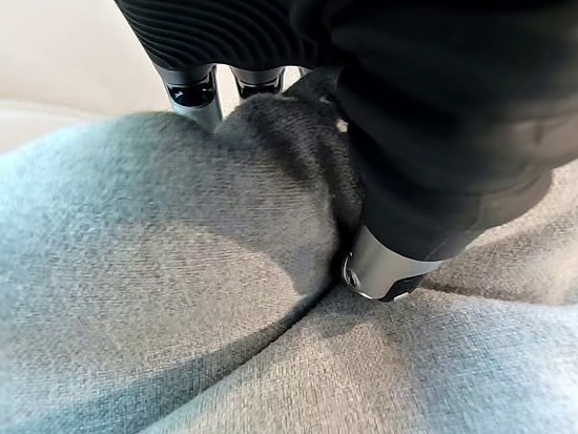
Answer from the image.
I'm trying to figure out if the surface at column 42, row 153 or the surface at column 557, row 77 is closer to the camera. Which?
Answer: Of the surface at column 557, row 77 and the surface at column 42, row 153, the one nearer the lens is the surface at column 557, row 77.
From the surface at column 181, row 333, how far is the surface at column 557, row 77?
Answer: The distance of the surface at column 181, row 333 from the surface at column 557, row 77 is about 8.9 cm.
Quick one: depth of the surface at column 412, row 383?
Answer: The surface at column 412, row 383 has a depth from the camera of 8.0 cm.
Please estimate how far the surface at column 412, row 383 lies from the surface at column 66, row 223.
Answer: The distance from the surface at column 412, row 383 to the surface at column 66, row 223 is 9.8 cm.
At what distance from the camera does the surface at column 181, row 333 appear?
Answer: From where the picture was taken, the surface at column 181, row 333 is about 8.4 cm away.
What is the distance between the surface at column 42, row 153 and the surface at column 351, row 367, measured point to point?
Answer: The direct distance between the surface at column 42, row 153 and the surface at column 351, row 367 works out to 10.3 cm.
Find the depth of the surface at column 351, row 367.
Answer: The camera is separated from the surface at column 351, row 367 by 8.4 cm.
